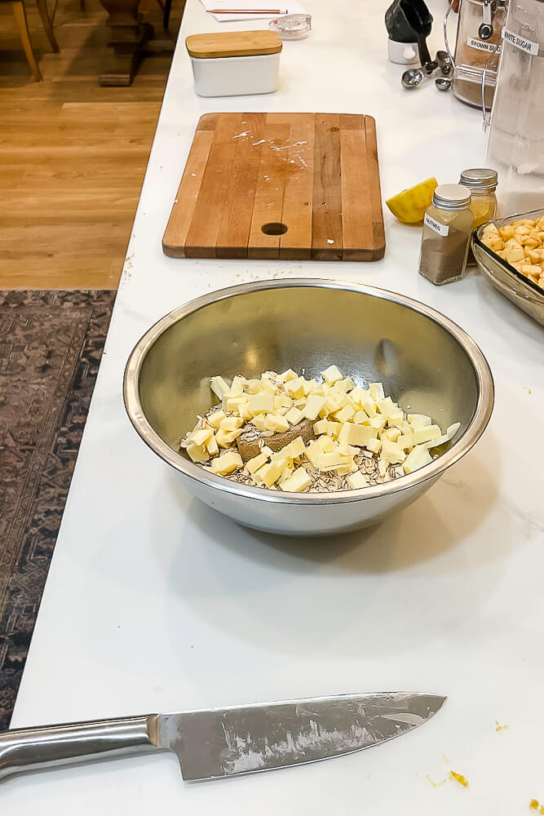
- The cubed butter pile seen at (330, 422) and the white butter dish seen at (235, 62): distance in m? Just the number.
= 0.79
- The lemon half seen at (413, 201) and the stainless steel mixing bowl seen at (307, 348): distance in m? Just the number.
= 0.30
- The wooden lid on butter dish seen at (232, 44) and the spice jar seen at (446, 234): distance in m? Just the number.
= 0.58
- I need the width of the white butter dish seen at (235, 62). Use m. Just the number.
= 0.12
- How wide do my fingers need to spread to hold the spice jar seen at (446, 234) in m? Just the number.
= 0.05
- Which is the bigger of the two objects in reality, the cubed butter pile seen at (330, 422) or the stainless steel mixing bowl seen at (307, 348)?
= stainless steel mixing bowl
